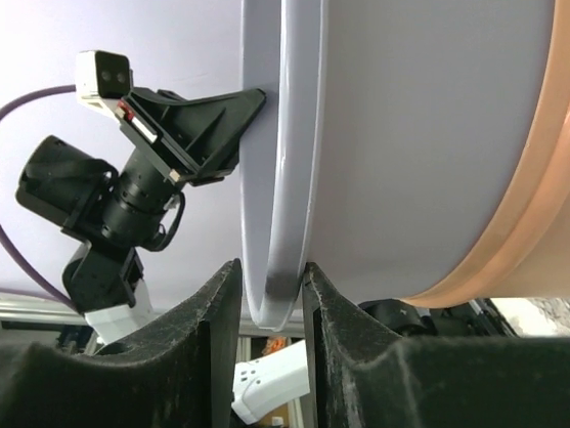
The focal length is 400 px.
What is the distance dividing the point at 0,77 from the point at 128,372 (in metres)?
0.696

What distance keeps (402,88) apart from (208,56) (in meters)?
0.534

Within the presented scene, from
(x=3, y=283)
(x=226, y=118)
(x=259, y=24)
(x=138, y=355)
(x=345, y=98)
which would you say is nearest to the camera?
(x=138, y=355)

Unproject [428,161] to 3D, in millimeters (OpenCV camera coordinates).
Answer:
(49, -18, 137)

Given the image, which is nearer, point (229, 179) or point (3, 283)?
point (229, 179)

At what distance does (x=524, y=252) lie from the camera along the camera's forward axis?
0.157 meters

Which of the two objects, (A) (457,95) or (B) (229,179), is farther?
(B) (229,179)

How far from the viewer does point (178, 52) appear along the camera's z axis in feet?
1.938

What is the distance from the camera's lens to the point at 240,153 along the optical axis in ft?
1.067

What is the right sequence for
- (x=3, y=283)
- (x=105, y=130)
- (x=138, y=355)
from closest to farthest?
(x=138, y=355) → (x=105, y=130) → (x=3, y=283)

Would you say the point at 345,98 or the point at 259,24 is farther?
the point at 259,24

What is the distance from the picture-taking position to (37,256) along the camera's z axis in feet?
2.378

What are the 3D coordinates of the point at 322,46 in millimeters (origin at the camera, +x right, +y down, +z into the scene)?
(10, -46, 110)

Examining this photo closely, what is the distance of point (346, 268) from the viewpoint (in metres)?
0.157

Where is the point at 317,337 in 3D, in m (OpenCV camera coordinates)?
(0.008, 0.031, 0.099)

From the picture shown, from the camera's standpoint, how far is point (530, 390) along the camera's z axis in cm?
3.1

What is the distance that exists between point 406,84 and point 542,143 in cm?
5.9

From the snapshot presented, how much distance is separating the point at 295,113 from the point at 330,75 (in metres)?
0.016

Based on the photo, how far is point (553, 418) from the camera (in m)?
0.030

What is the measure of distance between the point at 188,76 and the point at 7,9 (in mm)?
250

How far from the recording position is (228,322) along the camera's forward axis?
127 mm

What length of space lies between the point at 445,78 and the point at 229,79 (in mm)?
531

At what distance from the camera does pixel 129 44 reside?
22.78 inches
